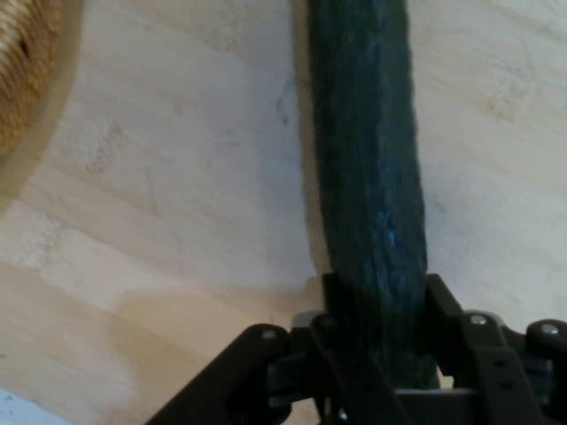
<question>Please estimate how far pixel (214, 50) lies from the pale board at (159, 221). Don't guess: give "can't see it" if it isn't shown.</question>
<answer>7.0 centimeters</answer>
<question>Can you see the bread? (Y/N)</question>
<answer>N</answer>
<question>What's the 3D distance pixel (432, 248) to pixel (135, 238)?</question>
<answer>11.6 centimeters</answer>
